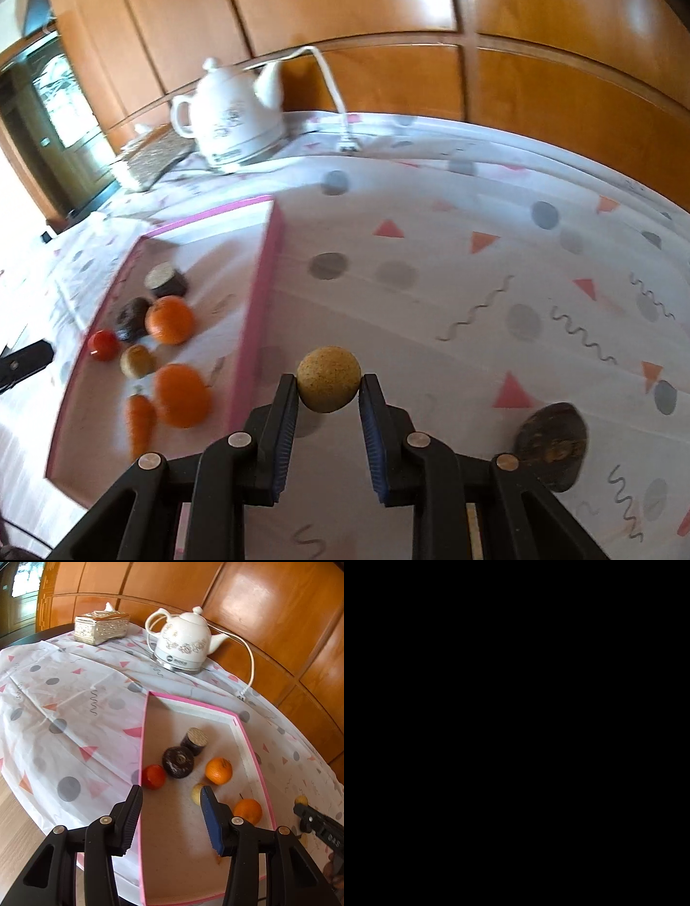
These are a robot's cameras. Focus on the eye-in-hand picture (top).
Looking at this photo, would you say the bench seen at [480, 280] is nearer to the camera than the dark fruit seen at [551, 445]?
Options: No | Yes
No
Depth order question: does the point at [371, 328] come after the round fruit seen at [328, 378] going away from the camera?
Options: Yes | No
Yes
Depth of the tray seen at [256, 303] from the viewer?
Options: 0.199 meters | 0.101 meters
0.199 meters
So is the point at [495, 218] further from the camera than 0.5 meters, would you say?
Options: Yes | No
No
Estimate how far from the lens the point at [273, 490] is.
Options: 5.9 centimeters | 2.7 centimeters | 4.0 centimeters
5.9 centimeters
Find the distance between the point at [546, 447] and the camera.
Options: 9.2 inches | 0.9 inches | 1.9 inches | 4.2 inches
4.2 inches
